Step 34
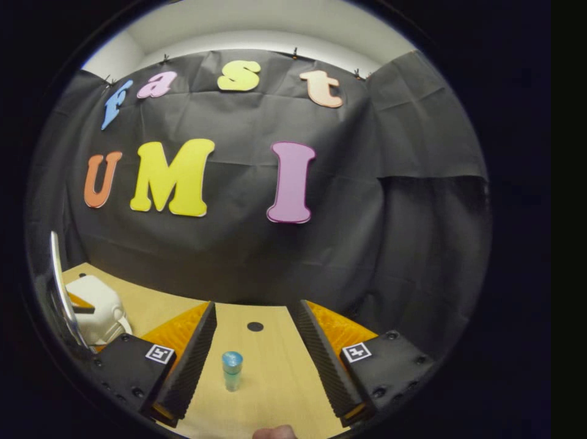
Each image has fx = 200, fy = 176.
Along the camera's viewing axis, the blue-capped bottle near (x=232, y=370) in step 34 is 248mm out.
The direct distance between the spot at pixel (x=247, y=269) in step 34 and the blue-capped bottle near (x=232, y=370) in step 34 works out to 504mm.
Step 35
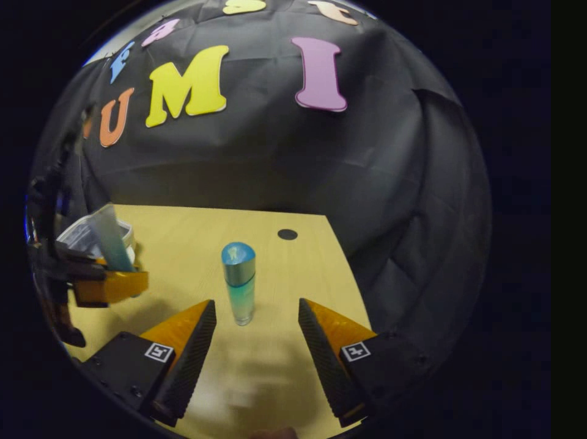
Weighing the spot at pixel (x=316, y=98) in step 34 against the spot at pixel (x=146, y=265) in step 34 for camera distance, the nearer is the spot at pixel (x=146, y=265) in step 34.
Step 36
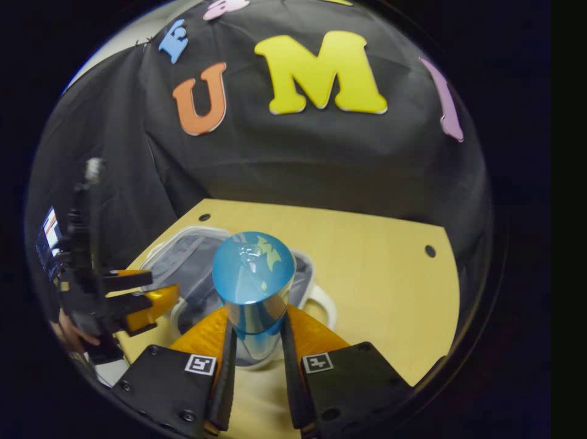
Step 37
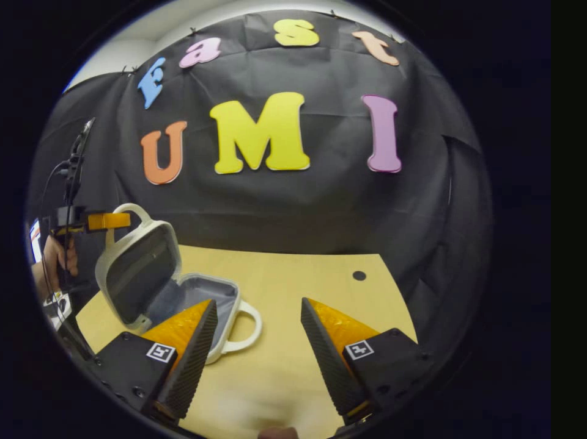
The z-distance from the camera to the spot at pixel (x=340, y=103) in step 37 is 612mm.
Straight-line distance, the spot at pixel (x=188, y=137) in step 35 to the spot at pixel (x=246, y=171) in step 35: 256mm.
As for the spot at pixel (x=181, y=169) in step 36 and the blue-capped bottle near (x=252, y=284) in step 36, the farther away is the spot at pixel (x=181, y=169) in step 36.
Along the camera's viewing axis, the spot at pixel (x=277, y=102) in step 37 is 627mm out.
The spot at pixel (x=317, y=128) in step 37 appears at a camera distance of 659mm.
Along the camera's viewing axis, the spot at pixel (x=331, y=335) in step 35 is 95mm out.
